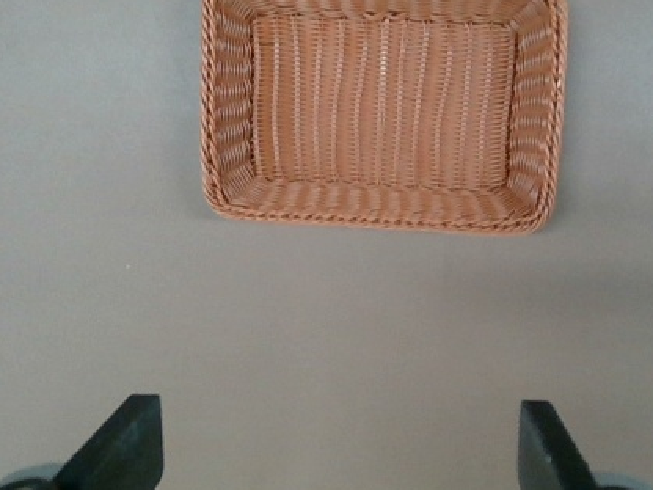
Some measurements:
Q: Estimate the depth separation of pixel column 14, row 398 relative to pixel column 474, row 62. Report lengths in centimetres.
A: 13.1
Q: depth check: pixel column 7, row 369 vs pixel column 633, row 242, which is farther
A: pixel column 7, row 369
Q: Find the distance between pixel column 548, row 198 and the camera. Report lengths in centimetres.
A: 57.1
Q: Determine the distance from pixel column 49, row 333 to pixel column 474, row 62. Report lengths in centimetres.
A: 55.4
